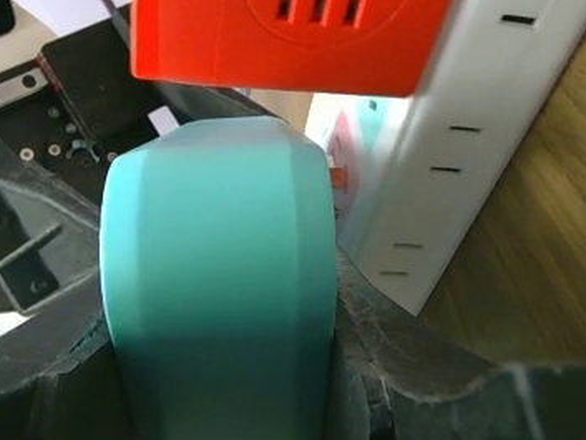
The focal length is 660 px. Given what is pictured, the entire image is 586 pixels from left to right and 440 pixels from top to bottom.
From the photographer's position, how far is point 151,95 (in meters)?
0.305

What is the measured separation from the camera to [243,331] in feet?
0.274

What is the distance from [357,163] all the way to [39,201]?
0.391ft

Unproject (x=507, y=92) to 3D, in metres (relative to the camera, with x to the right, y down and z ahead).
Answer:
(0.045, -0.027, 0.139)

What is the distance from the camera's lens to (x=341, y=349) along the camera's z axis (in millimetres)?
86

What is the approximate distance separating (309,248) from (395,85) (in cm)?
6.9

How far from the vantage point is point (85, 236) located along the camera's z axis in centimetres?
21.4

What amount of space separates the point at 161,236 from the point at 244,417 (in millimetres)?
29

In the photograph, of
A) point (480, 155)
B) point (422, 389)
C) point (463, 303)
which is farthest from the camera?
point (463, 303)

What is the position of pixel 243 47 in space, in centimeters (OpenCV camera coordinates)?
(-1.0, -3.5, 13.1)

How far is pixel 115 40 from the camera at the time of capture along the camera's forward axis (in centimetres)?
30.3

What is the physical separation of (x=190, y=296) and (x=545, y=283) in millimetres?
88

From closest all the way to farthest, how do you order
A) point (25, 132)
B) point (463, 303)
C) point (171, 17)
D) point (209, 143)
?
point (209, 143), point (171, 17), point (463, 303), point (25, 132)

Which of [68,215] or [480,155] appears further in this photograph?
[68,215]

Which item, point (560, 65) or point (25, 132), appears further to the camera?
point (25, 132)

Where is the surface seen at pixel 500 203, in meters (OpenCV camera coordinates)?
(0.049, -0.004, 0.159)

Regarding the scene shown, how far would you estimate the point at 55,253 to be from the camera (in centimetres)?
24.0

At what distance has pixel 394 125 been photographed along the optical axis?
0.152m

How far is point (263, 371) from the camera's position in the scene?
0.286ft

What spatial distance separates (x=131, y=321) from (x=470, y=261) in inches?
4.37

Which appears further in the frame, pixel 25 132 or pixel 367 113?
pixel 25 132

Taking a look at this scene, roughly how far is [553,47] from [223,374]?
0.303 feet

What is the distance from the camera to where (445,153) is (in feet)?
0.501
